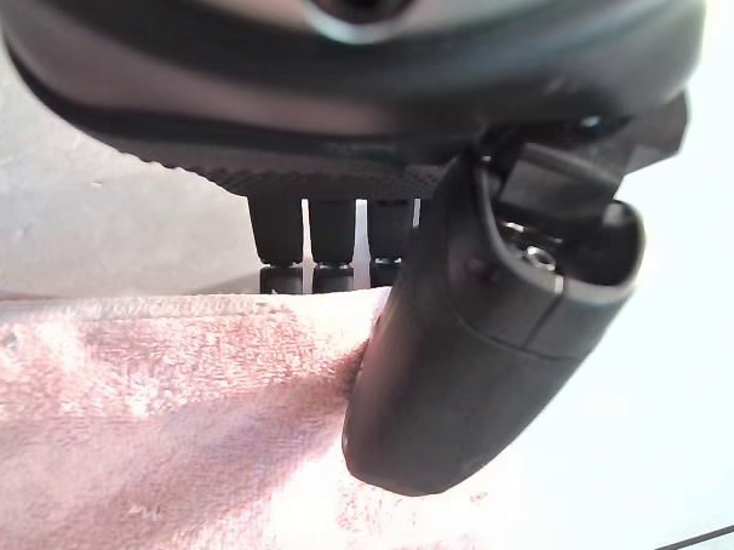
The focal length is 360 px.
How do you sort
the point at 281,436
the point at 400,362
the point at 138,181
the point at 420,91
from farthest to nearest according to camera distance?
the point at 138,181 → the point at 281,436 → the point at 400,362 → the point at 420,91

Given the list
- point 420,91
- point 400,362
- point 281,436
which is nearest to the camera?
point 420,91

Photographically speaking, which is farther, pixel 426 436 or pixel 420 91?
pixel 426 436

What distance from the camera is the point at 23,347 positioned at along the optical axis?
0.13 m

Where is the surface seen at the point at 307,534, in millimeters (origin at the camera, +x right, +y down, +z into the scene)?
(-21, 92, 126)

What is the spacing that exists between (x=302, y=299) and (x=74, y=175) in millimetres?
142

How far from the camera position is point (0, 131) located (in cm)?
18.1

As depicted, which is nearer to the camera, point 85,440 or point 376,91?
point 376,91

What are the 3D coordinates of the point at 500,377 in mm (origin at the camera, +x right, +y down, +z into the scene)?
(23, 17, 60)

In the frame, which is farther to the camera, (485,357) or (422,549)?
(422,549)

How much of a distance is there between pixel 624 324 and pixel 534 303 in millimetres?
188

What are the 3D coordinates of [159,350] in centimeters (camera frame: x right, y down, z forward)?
(-7.1, 2.6, 12.6)

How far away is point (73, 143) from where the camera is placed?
0.596ft

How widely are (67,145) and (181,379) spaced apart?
0.14 meters

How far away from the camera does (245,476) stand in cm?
12.6

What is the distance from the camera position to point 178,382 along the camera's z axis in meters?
0.13

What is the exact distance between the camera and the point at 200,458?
12.9 cm

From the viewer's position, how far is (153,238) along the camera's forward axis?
17.9cm

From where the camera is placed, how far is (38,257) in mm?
174

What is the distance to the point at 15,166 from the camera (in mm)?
179

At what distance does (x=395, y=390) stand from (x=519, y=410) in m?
0.02

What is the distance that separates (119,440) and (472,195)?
0.15 metres

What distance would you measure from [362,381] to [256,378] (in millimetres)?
48
